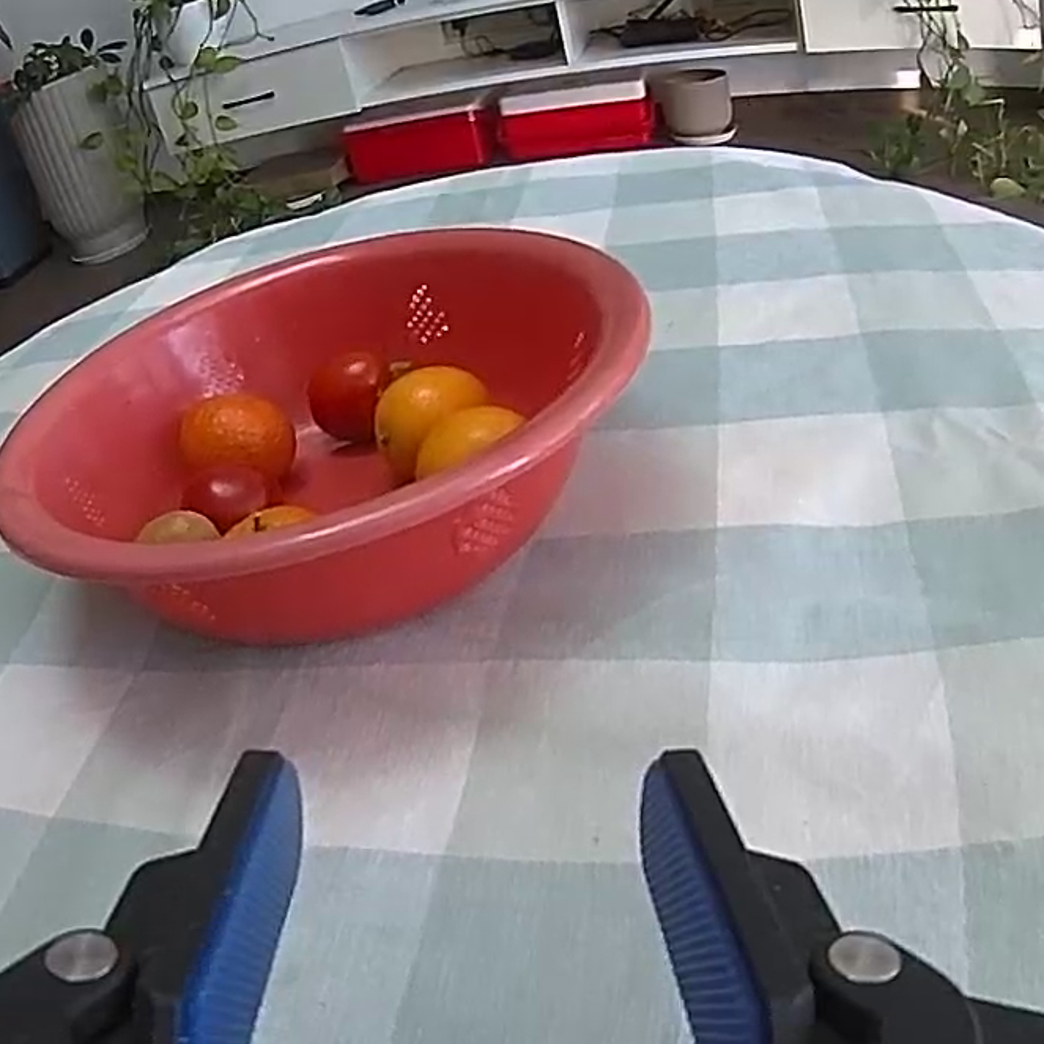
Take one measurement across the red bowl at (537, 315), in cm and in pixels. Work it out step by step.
True span ~ 16.4 cm
Opposite edges: (10, 546), (646, 343)
Span in pixels = sqrt((646 - 10)**2 + (546 - 343)**2) = 668 px
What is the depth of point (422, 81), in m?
2.067
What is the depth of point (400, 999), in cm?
17.0
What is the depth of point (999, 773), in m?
0.174
